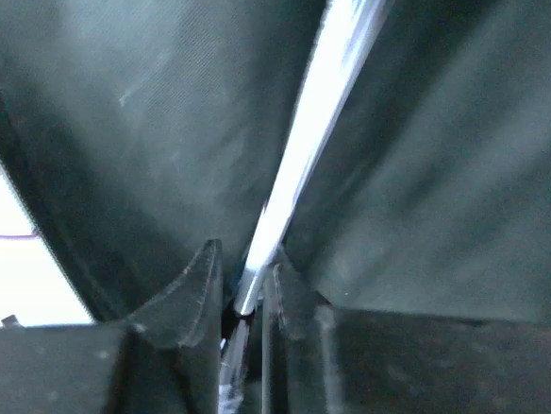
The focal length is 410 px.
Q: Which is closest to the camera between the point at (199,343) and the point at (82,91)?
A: Closer: the point at (199,343)
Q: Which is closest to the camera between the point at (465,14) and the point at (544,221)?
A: Closer: the point at (465,14)
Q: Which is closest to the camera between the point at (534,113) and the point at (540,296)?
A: Closer: the point at (534,113)
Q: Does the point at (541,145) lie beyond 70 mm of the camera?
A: yes
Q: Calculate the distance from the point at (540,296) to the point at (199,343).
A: 157 mm or so.
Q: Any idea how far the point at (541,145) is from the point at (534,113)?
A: It comes to 12 mm.
